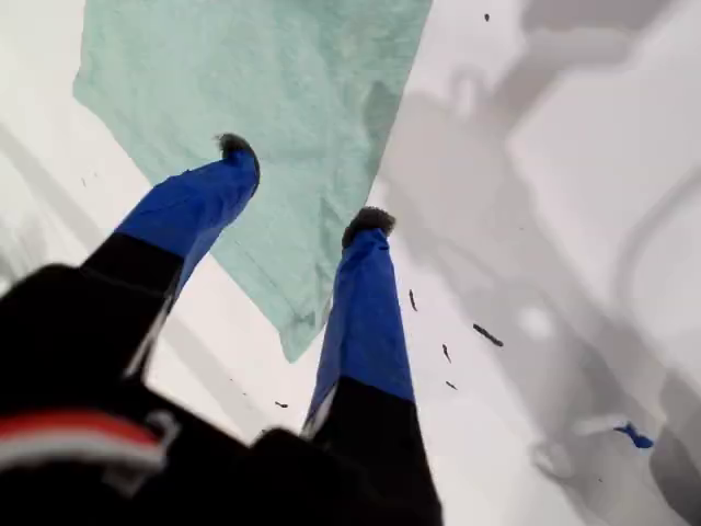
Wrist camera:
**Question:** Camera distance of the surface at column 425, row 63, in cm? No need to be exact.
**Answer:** 23 cm.

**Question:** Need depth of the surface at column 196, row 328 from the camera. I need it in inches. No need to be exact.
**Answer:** 15 in.

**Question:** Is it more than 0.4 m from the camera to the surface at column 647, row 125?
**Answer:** No.

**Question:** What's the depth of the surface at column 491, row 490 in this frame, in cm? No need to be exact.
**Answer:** 28 cm.

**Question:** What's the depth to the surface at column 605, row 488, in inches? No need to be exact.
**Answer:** 10 in.

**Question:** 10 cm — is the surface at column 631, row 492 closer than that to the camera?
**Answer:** No.

